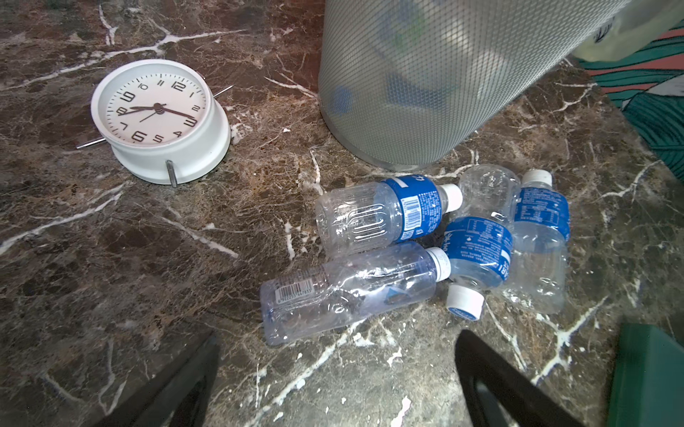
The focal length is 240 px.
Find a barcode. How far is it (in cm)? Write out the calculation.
Position in the image: (409, 202)
Edge pixels: (409, 197), (413, 228)
Apparent span = sqrt((413 - 409)^2 + (228 - 197)^2) = 31 px
Real span: about 2.9 cm
Depth = focal length * real span / apparent span = 240 * 2.9 / 31 = 22.5 cm
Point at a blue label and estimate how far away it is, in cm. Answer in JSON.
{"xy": [542, 208], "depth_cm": 26.7}
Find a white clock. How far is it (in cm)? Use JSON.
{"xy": [160, 119], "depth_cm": 23.4}
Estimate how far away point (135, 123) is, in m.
0.23
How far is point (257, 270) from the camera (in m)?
0.24
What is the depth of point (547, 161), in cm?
38.3
